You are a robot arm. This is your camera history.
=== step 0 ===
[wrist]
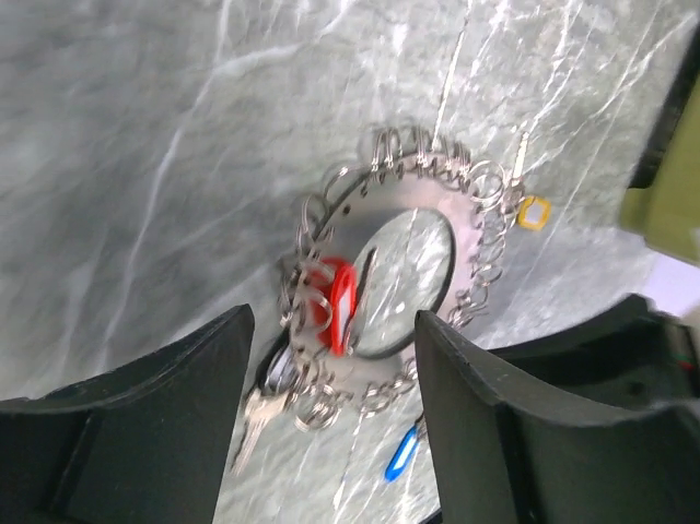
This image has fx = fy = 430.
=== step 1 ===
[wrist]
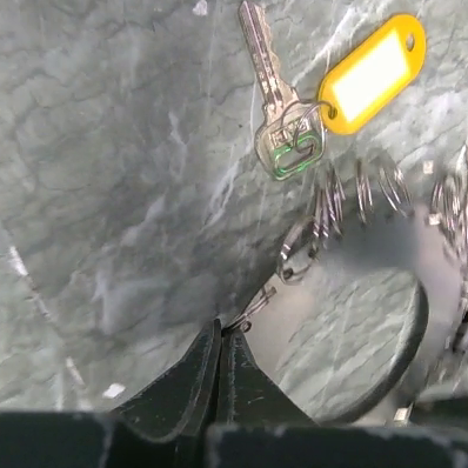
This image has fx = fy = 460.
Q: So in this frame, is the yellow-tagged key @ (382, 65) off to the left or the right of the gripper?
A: right
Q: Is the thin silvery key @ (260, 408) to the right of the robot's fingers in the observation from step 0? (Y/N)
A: N
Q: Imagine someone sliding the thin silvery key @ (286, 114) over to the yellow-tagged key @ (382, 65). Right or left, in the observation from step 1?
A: right
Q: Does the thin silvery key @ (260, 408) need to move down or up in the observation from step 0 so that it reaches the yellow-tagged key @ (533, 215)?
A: up
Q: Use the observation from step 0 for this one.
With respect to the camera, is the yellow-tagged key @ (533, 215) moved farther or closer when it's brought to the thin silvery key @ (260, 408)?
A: closer
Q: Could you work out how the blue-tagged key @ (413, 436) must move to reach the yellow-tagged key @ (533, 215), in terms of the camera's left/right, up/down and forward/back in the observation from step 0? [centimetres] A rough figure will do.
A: right by 8cm / up by 16cm / back by 1cm
